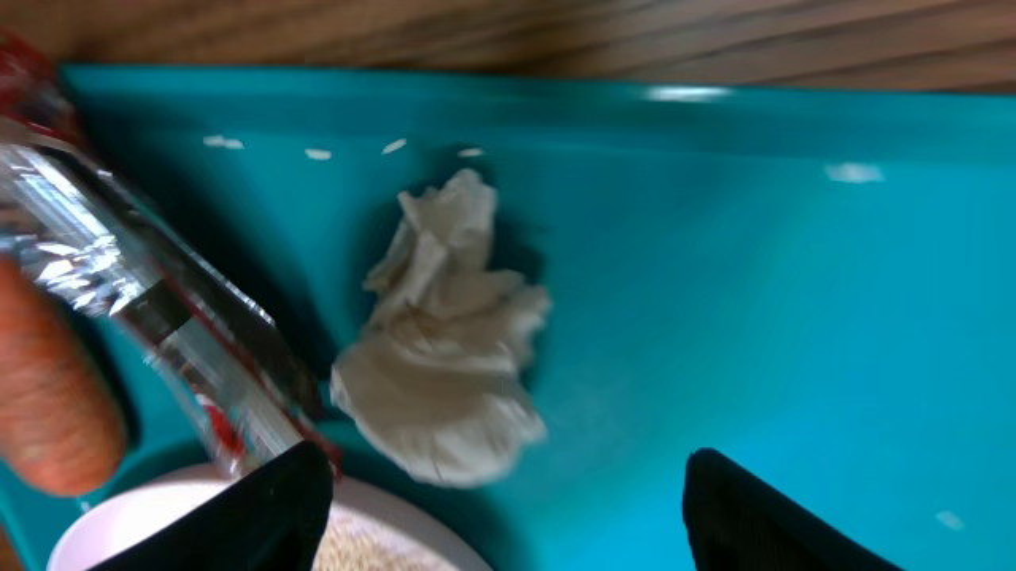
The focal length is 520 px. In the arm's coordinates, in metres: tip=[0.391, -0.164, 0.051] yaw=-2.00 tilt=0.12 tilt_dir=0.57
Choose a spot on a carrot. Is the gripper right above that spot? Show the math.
Carrot: pixel (61, 421)
Where the gripper would land: (514, 406)
Error right in the image ≈ -0.131 m
Error up in the image ≈ -0.026 m
Image right, in the arm's axes = (cos(yaw), sin(yaw)) = (cos(-2.00), sin(-2.00)) = (-0.416, -0.909)
Image up, in the arm's axes = (-sin(yaw), cos(yaw)) = (0.909, -0.416)
Move = error right × image right + error up × image up = -0.131 × (-0.416, -0.909) + (-0.026) × (0.909, -0.416) = (0.031, 0.130) m
New position = tip + move = (0.391, -0.164) + (0.031, 0.130) = (0.422, -0.034) m
Length of the move = √(0.031² + 0.130²) = 0.134 m
Lined up (within 0.02 m)? 0.134 ≥ 0.02, so no
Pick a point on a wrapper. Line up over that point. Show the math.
Wrapper: pixel (100, 252)
Where the gripper would land: (514, 406)
Error right in the image ≈ -0.077 m
Error up in the image ≈ 0.035 m
Image right, in the arm's axes = (cos(yaw), sin(yaw)) = (cos(-2.00), sin(-2.00)) = (-0.416, -0.909)
Image up, in the arm's axes = (-sin(yaw), cos(yaw)) = (0.909, -0.416)
Move = error right × image right + error up × image up = -0.077 × (-0.416, -0.909) + 0.035 × (0.909, -0.416) = (0.064, 0.055) m
New position = tip + move = (0.391, -0.164) + (0.064, 0.055) = (0.455, -0.109) m
Length of the move = √(0.064² + 0.055²) = 0.084 m
Lined up before the move (within 0.02 m)? 0.084 ≥ 0.02, so no
